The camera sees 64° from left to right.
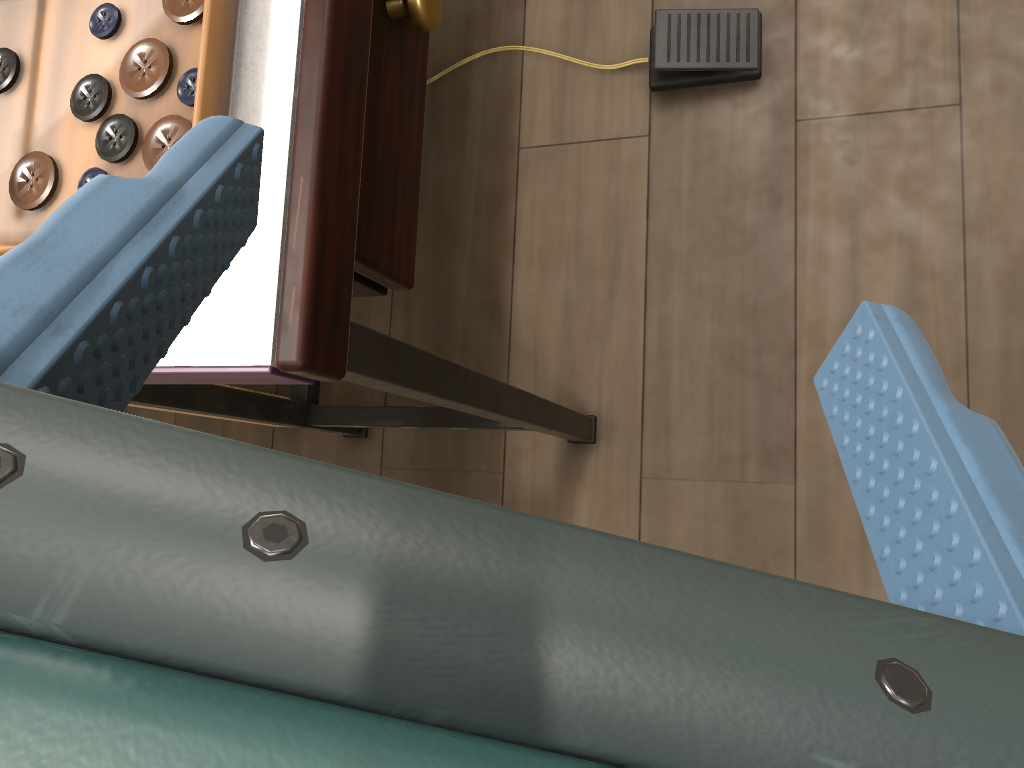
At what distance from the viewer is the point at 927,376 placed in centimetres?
13.2

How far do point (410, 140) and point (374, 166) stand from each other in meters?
0.044

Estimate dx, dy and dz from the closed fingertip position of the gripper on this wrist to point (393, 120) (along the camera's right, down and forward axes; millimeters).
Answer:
(-66, -105, 243)

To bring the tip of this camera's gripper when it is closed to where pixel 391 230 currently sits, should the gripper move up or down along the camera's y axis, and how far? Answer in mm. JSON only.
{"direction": "up", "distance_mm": 51}

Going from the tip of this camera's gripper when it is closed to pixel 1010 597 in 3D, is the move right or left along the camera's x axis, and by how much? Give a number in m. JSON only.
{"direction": "right", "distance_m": 0.051}

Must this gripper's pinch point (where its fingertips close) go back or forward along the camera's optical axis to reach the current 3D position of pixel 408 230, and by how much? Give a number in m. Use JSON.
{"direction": "forward", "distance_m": 0.259}

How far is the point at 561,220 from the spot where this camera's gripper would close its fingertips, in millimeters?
952

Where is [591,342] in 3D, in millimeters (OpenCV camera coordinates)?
(102, -53, 1045)

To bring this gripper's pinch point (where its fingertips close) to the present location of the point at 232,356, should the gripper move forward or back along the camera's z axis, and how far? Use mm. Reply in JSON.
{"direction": "forward", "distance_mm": 147}

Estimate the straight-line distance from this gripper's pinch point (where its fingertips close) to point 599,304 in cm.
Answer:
90.7

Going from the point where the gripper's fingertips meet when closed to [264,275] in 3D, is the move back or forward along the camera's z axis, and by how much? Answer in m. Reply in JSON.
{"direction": "forward", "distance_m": 0.148}

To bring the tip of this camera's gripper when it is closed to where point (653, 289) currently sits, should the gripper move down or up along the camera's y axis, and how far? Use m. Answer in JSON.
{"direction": "up", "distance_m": 0.097}

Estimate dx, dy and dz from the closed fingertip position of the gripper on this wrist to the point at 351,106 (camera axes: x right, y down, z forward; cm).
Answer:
(-7.2, -8.6, 16.7)

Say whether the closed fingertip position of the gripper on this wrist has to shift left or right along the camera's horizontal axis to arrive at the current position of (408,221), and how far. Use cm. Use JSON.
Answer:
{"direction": "left", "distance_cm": 6.1}

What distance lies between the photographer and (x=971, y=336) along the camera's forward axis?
2.960 feet

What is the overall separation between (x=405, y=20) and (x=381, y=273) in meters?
0.131

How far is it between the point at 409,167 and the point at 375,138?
0.116 ft

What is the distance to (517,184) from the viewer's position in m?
1.110

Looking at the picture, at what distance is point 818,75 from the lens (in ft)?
3.267

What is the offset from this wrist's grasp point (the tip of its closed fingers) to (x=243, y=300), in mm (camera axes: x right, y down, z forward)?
(-108, -8, 149)
